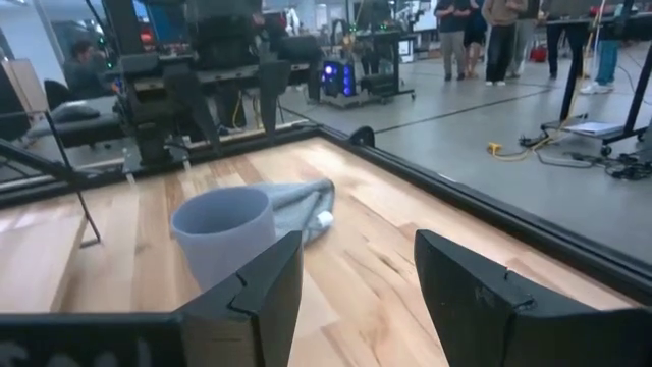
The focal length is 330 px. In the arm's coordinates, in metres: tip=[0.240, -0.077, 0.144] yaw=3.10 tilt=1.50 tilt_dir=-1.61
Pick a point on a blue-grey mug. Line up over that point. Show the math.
Blue-grey mug: pixel (222, 240)
Spot straight below the gripper: below the image
Offset right in the image ≈ -0.097 m
Offset up in the image ≈ 0.128 m
Image right, in the arm's axes = (cos(yaw), sin(yaw)) = (cos(3.10), sin(3.10)) = (-0.999, 0.042)
Image up, in the arm's axes = (-sin(yaw), cos(yaw)) = (-0.042, -0.999)
Move = offset right · image right + offset up · image up = -0.097 · (-0.999, 0.042) + 0.128 · (-0.042, -0.999) = (0.092, -0.132) m
New position = tip + move = (0.240, -0.077) + (0.092, -0.132) = (0.332, -0.209) m
Length of the move = √(0.092² + (-0.132)²) = 0.161 m
Lined up already (within 0.02 m)? 0.161 ≥ 0.02, so no
